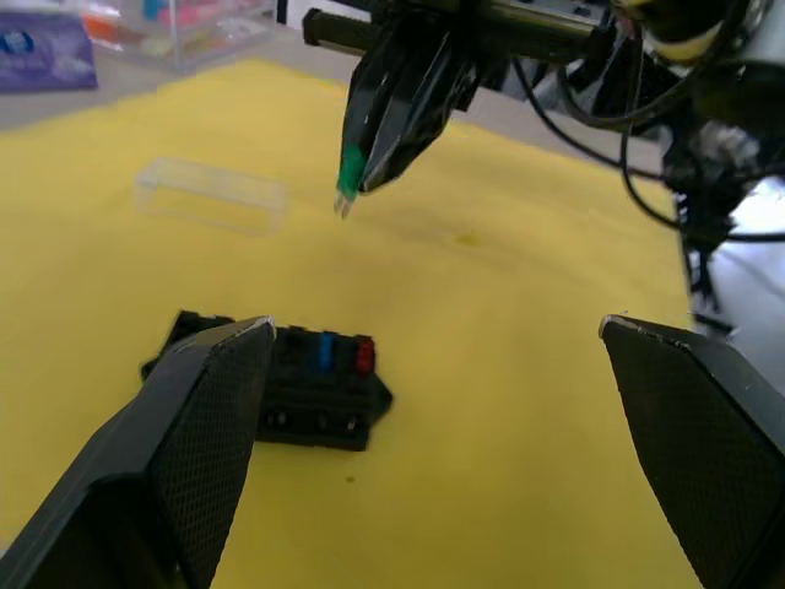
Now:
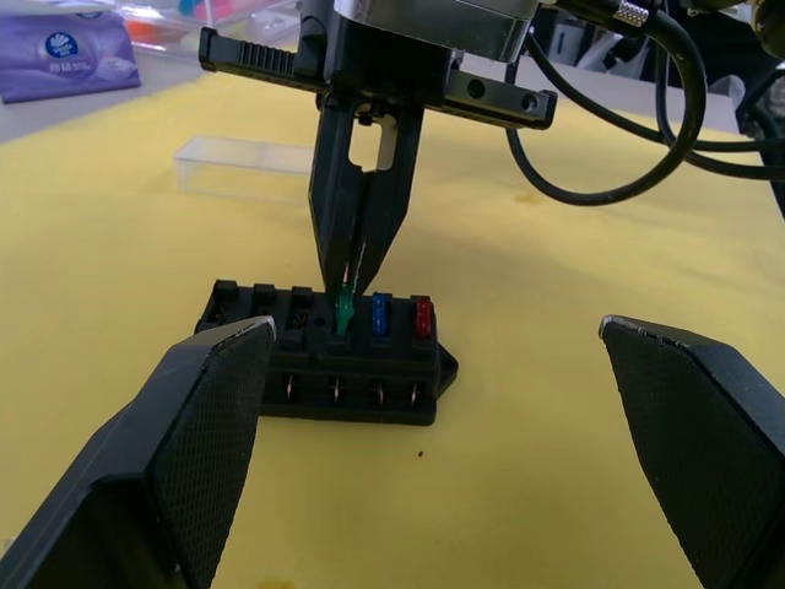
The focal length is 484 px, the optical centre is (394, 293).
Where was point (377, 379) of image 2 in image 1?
[320, 409]
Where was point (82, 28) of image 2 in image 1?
[40, 28]
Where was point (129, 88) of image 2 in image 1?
[86, 90]
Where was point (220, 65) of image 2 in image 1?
moved
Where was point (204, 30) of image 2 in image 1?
moved
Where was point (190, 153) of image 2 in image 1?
[151, 177]
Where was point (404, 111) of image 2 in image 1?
moved
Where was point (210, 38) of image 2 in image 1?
moved
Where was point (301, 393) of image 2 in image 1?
hidden
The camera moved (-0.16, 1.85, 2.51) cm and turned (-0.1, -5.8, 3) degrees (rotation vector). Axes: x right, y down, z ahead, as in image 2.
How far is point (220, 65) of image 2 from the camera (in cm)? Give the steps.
Same point in image 1: it moved, so can't triangulate
Depth ≈ 16.4 cm
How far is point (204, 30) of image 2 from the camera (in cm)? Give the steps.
Same point in image 1: it moved, so can't triangulate
Depth ≈ 16.2 cm
